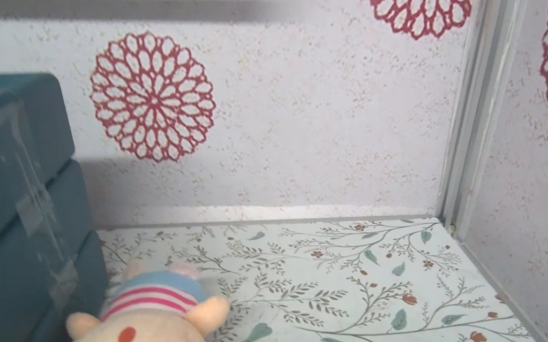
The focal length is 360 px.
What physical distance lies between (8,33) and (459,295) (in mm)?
638

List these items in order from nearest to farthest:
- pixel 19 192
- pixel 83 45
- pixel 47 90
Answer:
pixel 19 192, pixel 47 90, pixel 83 45

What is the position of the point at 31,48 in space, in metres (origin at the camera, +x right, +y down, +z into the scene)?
(-0.318, -0.149, 0.501)

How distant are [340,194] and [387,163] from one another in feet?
0.290

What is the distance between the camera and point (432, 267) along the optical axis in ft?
1.446

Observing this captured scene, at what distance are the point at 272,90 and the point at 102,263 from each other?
0.308 meters

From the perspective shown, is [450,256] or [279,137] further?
[279,137]

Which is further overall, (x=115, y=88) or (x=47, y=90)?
(x=115, y=88)

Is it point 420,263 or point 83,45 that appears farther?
point 83,45

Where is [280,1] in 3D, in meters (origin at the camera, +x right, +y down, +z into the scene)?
(0.011, -0.210, 0.498)

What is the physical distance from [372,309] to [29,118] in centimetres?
35.8

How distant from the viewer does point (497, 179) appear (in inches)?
19.49

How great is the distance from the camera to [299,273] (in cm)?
43.8

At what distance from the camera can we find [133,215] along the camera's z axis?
0.586 metres

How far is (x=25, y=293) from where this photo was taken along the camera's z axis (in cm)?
25.7

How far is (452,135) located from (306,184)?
24.1 centimetres

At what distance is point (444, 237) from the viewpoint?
0.502 metres

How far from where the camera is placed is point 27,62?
50.6cm

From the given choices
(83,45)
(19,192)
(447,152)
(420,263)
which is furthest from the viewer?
(447,152)

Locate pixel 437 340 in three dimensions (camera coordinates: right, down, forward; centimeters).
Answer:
(16.5, 15.8, 34.1)

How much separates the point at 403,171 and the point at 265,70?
26.7cm

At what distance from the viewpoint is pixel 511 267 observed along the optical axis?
462mm

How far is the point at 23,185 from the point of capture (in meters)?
0.271
